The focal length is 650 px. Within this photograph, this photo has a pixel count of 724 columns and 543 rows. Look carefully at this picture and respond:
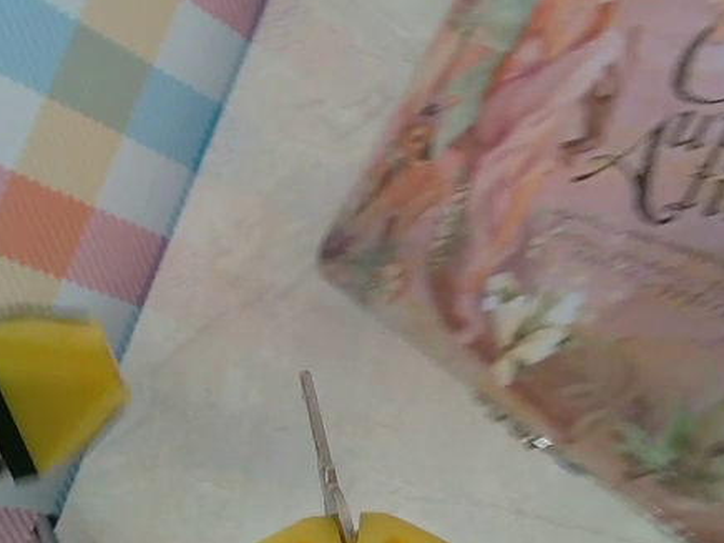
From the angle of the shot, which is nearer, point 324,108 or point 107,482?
point 324,108

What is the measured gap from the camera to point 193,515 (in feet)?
1.499

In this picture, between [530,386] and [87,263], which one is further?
[87,263]

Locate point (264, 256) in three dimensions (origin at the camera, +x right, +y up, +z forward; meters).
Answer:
(-0.078, 0.011, 0.520)

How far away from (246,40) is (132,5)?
0.139 m

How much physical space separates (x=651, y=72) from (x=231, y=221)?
45.4 cm

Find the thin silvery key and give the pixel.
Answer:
[327,464]

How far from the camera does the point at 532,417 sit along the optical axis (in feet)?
0.576

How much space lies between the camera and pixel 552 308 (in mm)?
185

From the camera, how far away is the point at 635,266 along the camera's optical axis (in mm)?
170

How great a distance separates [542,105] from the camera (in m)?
0.218

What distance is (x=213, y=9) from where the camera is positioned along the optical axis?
30.57 inches

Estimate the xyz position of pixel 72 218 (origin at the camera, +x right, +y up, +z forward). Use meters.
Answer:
(-0.318, 0.058, 0.706)

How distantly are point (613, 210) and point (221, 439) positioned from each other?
360mm

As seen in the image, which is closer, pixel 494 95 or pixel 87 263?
pixel 494 95

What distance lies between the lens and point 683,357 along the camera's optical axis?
5.94 inches

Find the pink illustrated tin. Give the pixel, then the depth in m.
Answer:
(646, 190), 0.176 m

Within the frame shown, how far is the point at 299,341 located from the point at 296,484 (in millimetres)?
96

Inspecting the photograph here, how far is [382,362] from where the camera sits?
0.363 meters
